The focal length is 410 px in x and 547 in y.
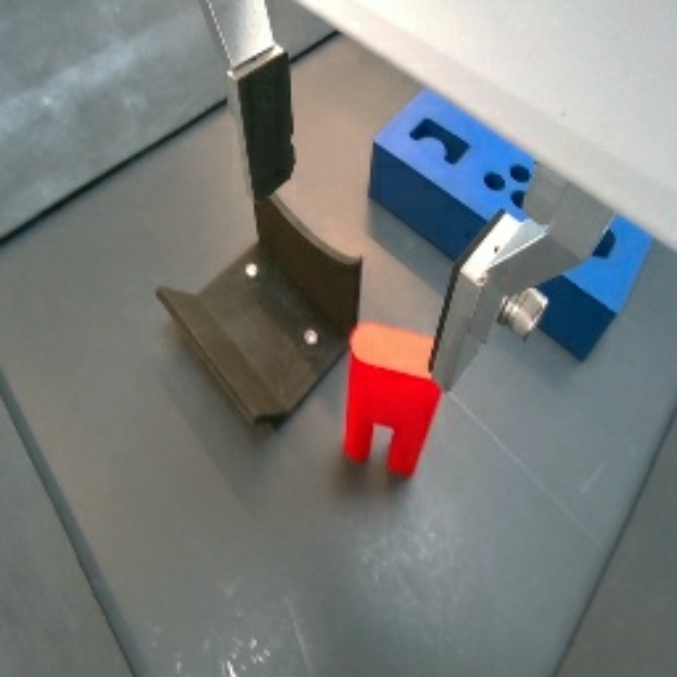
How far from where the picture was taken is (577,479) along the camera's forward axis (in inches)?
11.49

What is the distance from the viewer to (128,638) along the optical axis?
0.248m

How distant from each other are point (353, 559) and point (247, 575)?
69 millimetres

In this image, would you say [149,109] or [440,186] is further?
[149,109]

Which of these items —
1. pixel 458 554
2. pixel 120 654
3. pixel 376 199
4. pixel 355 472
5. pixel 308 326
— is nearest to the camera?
pixel 120 654

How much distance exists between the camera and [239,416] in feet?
1.024

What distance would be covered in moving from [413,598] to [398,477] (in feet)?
0.197

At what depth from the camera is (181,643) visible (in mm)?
247

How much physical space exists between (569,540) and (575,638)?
47 millimetres

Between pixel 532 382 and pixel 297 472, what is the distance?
19.3 cm

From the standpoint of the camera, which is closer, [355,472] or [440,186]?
[355,472]

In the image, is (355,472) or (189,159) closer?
(355,472)

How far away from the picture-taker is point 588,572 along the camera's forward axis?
0.266 metres

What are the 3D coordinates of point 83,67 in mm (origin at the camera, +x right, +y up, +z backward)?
(-251, 206, -414)

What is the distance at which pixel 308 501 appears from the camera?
0.935 ft

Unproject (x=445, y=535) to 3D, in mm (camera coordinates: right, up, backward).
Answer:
(77, -99, -275)

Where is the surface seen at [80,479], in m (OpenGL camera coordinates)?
(-0.177, -0.075, -0.290)

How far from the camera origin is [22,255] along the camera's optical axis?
0.382m

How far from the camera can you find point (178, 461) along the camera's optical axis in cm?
29.7

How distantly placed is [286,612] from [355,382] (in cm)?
11.9

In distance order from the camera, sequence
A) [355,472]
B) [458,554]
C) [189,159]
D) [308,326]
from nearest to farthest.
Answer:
[458,554], [355,472], [308,326], [189,159]

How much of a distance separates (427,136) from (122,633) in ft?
1.287

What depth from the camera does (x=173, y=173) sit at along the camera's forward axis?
433mm
